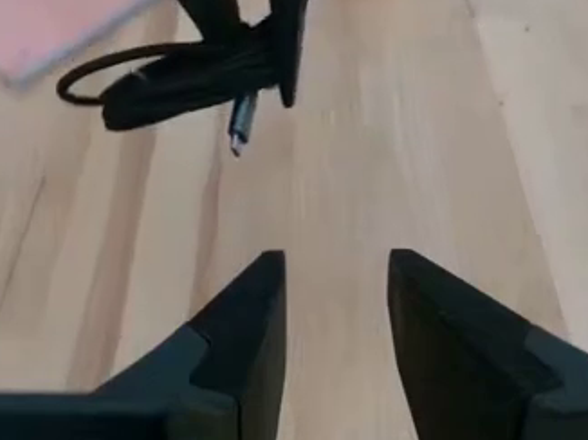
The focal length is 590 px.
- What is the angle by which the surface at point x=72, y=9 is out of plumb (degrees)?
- 89°
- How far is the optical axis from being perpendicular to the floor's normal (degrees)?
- 57°
